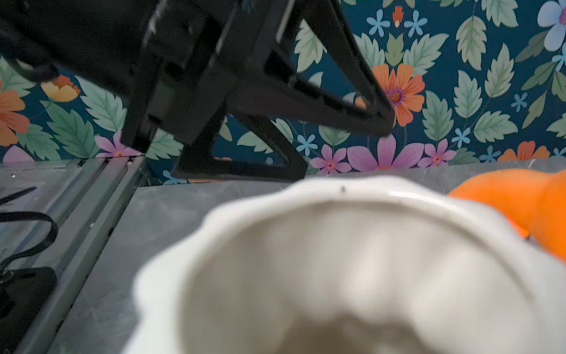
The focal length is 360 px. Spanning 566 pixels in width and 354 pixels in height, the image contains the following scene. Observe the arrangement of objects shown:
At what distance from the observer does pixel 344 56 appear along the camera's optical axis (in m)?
0.173

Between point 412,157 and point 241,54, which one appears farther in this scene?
point 412,157

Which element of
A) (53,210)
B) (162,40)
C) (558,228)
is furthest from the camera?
(53,210)

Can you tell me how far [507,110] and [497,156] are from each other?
72 mm

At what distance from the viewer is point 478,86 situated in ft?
1.686

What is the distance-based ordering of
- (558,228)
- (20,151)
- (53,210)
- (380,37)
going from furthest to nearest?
(20,151), (380,37), (53,210), (558,228)

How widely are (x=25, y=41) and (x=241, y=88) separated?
0.076 meters

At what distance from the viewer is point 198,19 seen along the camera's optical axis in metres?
0.129

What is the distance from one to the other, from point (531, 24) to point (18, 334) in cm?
65.0

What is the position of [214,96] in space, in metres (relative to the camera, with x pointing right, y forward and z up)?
(-0.023, 0.135, 0.026)

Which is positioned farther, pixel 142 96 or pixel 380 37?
pixel 380 37

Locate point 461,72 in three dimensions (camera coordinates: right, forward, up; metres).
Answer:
(0.263, 0.504, 0.142)

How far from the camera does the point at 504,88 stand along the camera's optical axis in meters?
0.515

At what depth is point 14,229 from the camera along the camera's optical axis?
0.407 m

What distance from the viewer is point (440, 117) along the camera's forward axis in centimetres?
53.3

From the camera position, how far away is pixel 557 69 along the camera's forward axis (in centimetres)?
50.2

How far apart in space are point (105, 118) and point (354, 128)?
0.447m

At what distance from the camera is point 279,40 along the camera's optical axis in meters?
0.145

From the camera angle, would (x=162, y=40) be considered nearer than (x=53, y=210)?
Yes

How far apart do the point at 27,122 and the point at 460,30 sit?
0.583 metres

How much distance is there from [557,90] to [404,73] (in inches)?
10.00

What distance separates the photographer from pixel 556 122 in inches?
21.09

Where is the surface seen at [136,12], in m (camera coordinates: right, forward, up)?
(-0.050, 0.142, 0.054)
